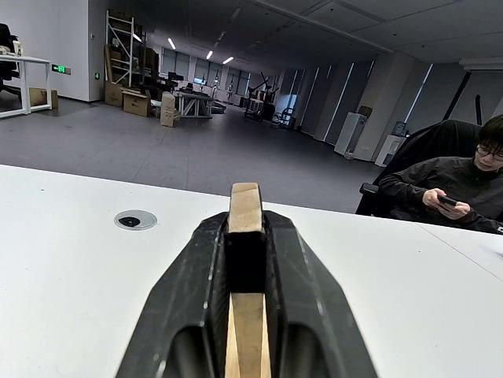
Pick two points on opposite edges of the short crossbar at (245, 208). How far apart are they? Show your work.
Real size ≈ 1.2 cm
Edge pixels: (229, 208), (262, 208)
Size in the image = 262 - 229 = 33 px
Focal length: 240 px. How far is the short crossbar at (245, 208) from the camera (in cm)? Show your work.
Depth = focal length * real size / size in the image = 240 * 1.2 / 33 = 8.7 cm
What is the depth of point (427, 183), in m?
1.218
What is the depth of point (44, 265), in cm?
25.0
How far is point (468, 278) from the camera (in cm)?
44.6
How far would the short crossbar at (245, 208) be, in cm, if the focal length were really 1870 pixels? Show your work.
Depth = focal length * real size / size in the image = 1870 * 1.2 / 33 = 68.0 cm
